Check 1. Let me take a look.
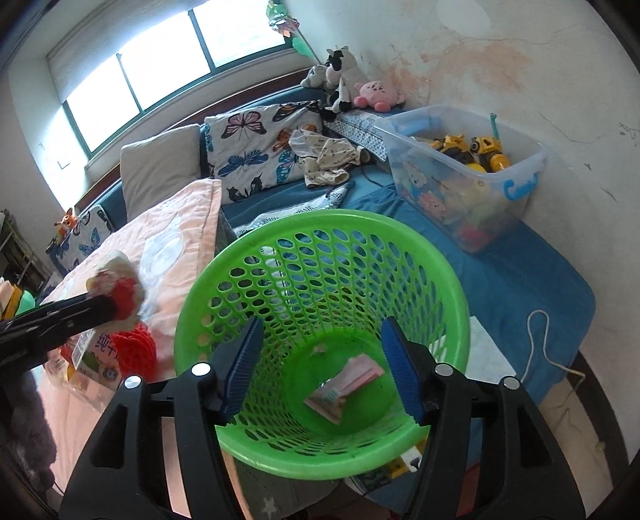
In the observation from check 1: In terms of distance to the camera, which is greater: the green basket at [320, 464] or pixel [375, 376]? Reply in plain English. Out of the green basket at [320, 464] and pixel [375, 376], the one further from the camera is pixel [375, 376].
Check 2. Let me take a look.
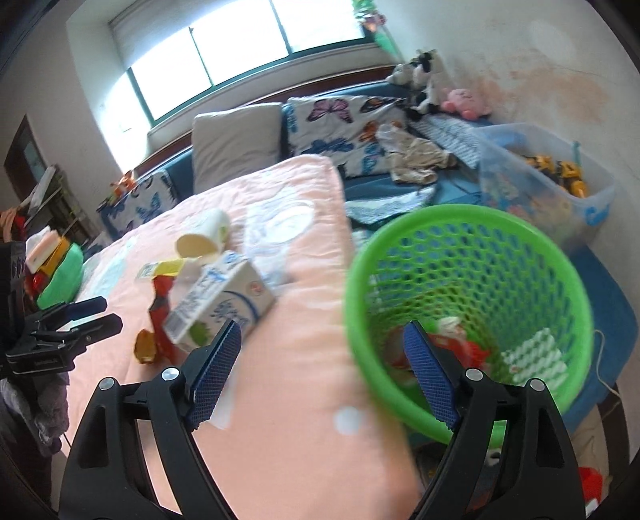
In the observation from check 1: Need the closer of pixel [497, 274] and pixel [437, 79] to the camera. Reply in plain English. Of pixel [497, 274] and pixel [437, 79], the one in front from the camera's view is pixel [497, 274].
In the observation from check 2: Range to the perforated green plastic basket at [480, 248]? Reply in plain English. The perforated green plastic basket at [480, 248] appears at a camera distance of 28.4 centimetres.
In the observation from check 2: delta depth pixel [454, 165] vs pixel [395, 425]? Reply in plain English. Measured from the camera, pixel [454, 165] sits behind pixel [395, 425] by 70.2 centimetres.
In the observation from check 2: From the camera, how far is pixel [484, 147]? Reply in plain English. Pixel [484, 147] is at a depth of 55.1 centimetres.
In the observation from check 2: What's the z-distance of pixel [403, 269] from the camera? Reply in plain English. Pixel [403, 269] has a depth from the camera of 30.2 centimetres.
